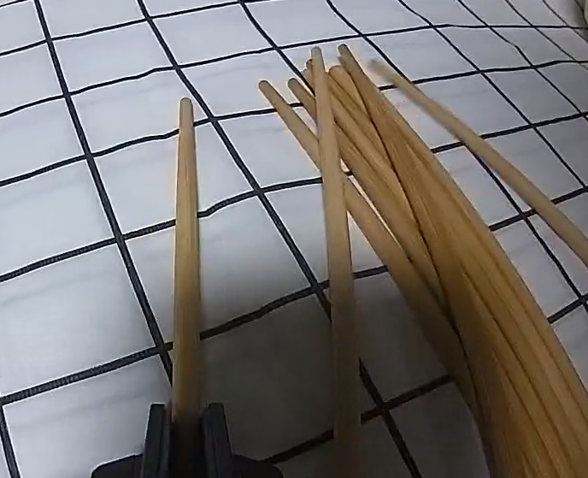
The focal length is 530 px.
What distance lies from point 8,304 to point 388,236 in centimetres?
11.9

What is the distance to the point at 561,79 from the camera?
0.263m

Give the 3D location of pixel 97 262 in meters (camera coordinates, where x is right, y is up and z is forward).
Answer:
(-0.058, -0.007, 0.148)

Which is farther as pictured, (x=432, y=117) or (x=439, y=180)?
(x=432, y=117)

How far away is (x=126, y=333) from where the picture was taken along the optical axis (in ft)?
0.448

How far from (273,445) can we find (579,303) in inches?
4.84

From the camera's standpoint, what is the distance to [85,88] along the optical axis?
7.66 inches

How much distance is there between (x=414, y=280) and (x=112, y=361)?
3.63 inches

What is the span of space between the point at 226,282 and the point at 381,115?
98 millimetres

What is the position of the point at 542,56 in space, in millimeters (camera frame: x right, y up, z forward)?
(152, 109, 275)

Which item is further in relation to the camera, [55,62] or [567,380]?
[55,62]

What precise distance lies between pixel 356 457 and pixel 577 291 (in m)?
0.109

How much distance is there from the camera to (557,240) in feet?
0.612

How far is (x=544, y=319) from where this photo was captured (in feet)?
0.516

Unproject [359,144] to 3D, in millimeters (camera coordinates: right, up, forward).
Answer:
(25, 35, 191)

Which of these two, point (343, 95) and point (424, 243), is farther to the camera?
point (343, 95)

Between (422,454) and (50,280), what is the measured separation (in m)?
0.117

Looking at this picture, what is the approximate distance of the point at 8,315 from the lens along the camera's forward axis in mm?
133

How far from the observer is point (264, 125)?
0.636 ft

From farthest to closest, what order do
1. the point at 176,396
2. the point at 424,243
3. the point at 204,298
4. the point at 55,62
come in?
the point at 55,62, the point at 424,243, the point at 204,298, the point at 176,396

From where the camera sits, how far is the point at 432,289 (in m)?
0.158

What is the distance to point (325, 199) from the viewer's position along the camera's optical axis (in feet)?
0.570

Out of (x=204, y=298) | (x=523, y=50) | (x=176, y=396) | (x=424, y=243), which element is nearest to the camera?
(x=176, y=396)
